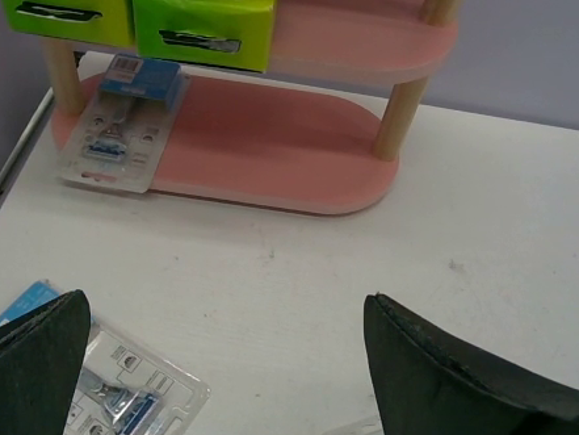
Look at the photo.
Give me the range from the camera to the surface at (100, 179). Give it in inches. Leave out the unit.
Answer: 20.5
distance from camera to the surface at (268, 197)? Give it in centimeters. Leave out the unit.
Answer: 53.9
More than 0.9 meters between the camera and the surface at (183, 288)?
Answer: no
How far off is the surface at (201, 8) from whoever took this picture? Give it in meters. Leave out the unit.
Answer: 0.356
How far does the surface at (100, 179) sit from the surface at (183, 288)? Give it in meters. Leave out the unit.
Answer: 0.145
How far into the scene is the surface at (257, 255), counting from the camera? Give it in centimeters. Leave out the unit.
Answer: 52.5
